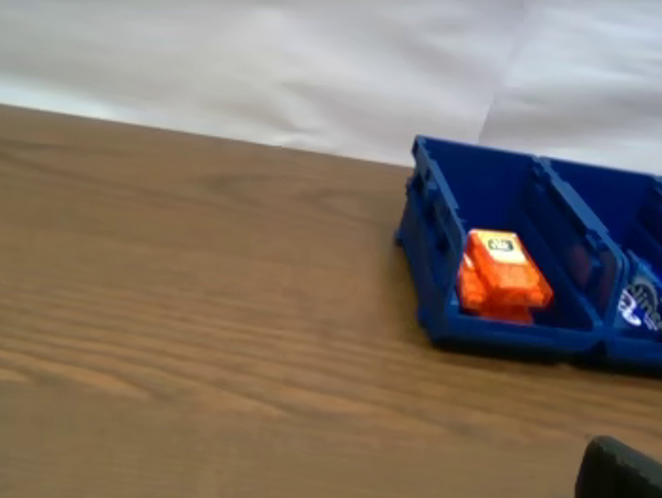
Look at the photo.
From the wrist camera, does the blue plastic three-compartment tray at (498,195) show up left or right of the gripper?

right

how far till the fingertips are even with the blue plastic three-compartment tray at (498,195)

39.7 cm

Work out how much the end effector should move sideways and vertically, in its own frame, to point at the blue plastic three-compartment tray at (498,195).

right by 15.8 cm, down by 11.0 cm

